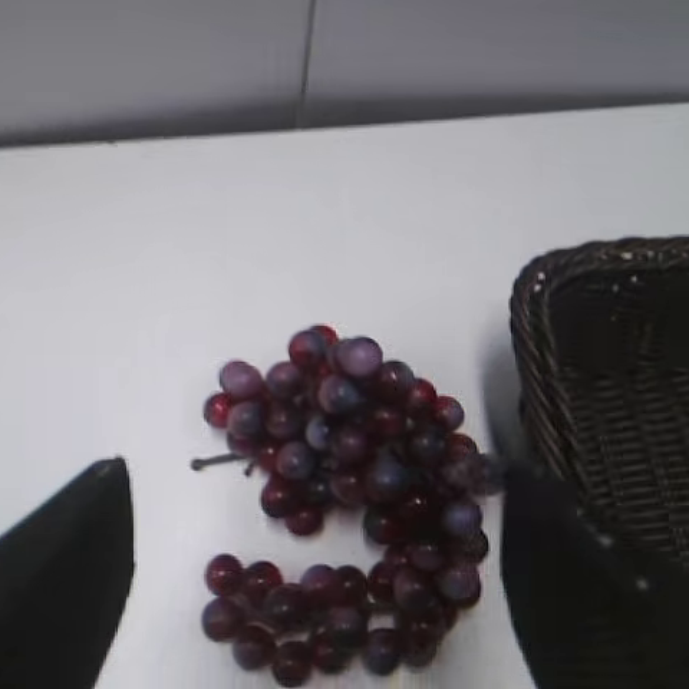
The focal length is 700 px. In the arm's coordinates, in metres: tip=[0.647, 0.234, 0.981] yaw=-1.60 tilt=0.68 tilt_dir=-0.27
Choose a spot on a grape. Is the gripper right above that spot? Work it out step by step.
Grape: at (343, 497)
Going straight down, the gripper lands at: (217, 530)
Gap right in the image ≈ 0.059 m
Gap up in the image ≈ 0.016 m
Image right, in the arm's axes = (cos(yaw), sin(yaw)) = (cos(-1.60), sin(-1.60)) = (-0.029, -1.000)
Image up, in the arm's axes = (-sin(yaw), cos(yaw)) = (1.000, -0.029)
Move = gap right × image right + gap up × image up = 0.059 × (-0.029, -1.000) + 0.016 × (1.000, -0.029) = (0.014, -0.059) m
Goal = tip + move = (0.647, 0.234) + (0.014, -0.059) = (0.661, 0.175) m
Length of the move = √(0.014² + (-0.059)²) = 0.061 m
Lined up (within 0.02 m)? 0.061 ≥ 0.02, so no
